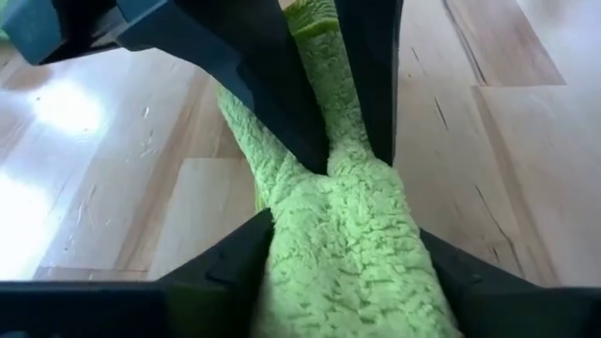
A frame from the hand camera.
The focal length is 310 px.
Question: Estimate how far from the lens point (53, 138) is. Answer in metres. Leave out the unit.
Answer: 0.145

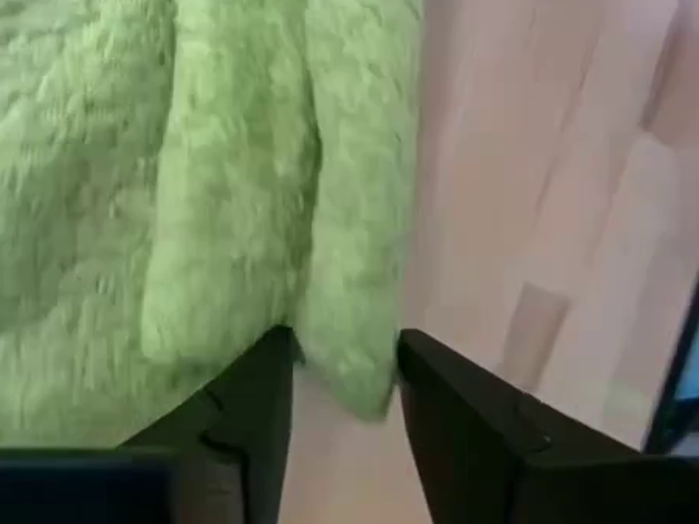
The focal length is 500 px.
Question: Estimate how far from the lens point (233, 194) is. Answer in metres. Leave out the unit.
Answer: 0.100

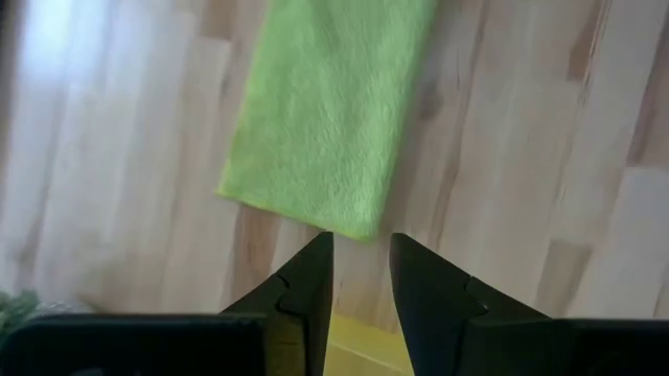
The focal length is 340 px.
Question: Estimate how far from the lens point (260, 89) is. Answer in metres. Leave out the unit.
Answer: 0.316

